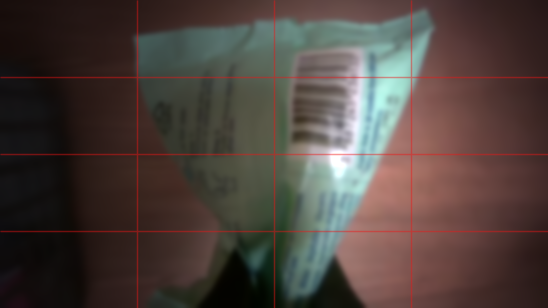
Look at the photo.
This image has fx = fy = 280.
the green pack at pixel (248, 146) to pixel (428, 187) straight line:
0.369 m
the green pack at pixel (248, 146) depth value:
0.078 m
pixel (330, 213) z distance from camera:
0.069 m
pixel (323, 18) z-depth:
0.340 m
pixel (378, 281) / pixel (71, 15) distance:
0.524 m
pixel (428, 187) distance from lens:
0.374 m
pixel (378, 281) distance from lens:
0.390 m
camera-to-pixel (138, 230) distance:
0.368 m
